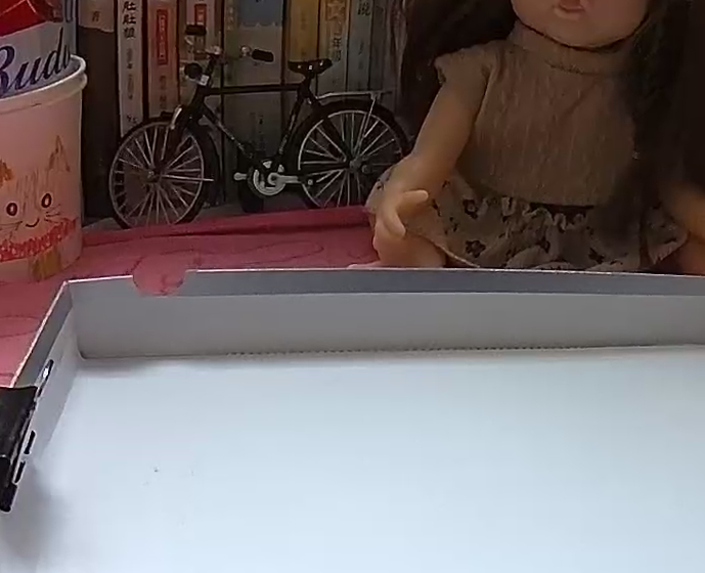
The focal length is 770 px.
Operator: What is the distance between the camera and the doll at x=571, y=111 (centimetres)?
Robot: It's 35.2 centimetres away.
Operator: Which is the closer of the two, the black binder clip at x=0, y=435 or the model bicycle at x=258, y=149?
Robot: That's the black binder clip.
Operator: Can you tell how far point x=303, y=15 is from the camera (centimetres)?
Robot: Roughly 43.0 centimetres from the viewpoint.
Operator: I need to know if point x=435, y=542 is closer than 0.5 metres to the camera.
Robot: Yes
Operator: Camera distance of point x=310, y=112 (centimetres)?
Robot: Roughly 43.3 centimetres.
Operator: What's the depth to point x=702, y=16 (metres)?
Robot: Its depth is about 0.314 metres.
